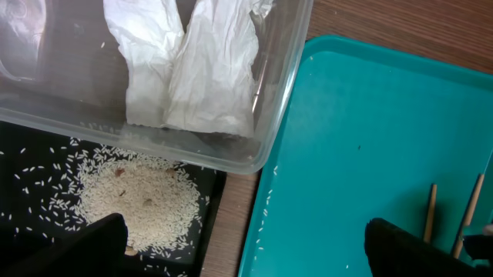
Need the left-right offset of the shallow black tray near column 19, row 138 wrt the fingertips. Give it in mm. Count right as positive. -255
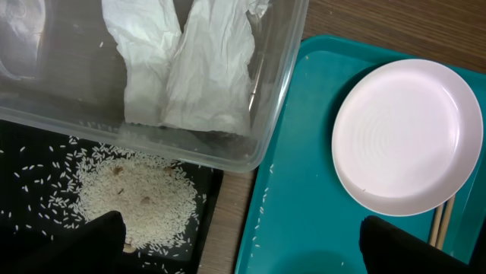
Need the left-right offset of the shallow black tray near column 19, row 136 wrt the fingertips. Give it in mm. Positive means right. -254
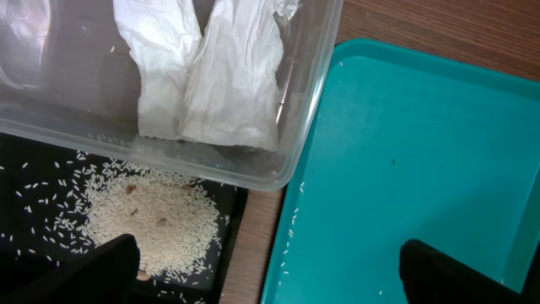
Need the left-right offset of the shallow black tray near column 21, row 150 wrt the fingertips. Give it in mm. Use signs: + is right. -254
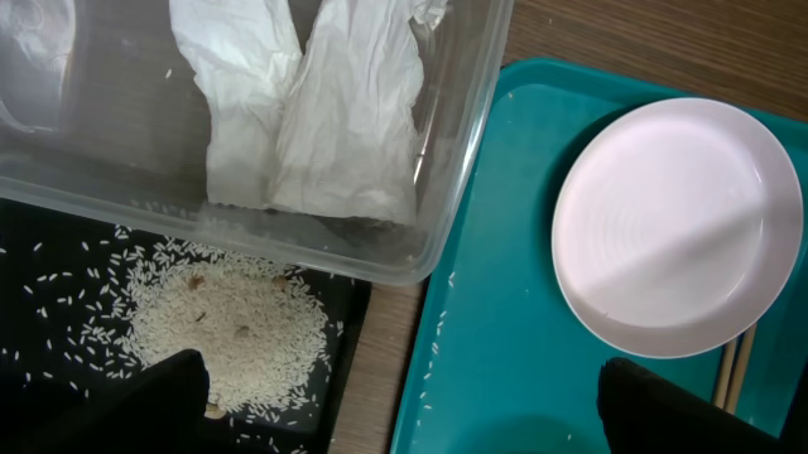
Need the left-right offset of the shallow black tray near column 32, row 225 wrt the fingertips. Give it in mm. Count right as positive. -255
